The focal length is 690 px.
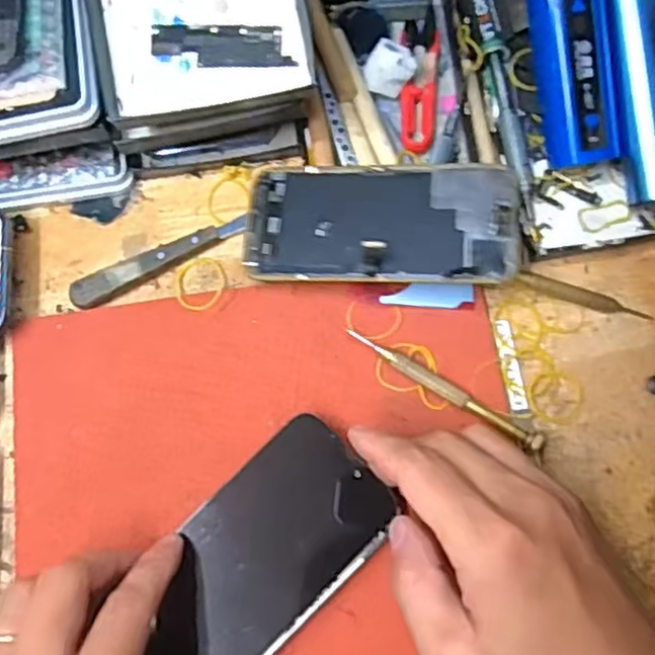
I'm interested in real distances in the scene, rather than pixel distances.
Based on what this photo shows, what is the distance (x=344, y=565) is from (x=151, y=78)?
259 mm

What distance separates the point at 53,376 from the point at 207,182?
0.137 metres

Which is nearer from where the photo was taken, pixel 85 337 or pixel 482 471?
pixel 482 471

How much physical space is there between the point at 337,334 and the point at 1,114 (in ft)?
0.651

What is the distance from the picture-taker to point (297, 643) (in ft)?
1.088

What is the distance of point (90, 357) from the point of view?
1.222 ft

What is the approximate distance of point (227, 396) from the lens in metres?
0.366

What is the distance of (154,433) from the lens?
0.361 meters

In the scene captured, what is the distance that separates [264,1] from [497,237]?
169mm

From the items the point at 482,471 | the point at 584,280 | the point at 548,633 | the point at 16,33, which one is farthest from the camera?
the point at 584,280

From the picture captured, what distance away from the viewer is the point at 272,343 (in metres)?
0.372

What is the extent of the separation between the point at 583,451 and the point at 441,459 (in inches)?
4.42

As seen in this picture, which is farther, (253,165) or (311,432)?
(253,165)

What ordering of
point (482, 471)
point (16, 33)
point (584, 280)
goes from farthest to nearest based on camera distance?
1. point (584, 280)
2. point (16, 33)
3. point (482, 471)

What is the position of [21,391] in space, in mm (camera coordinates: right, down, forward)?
(-161, 34, 370)

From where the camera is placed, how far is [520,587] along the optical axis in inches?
9.78

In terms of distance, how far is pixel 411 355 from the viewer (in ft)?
1.193

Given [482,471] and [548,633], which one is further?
[482,471]

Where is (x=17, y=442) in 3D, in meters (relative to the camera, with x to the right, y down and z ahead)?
(-0.160, 0.060, 0.364)

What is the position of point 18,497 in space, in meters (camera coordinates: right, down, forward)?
(-0.156, 0.086, 0.356)

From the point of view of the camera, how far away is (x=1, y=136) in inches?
13.55

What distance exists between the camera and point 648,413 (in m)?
0.358

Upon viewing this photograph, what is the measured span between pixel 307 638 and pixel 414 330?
161 millimetres
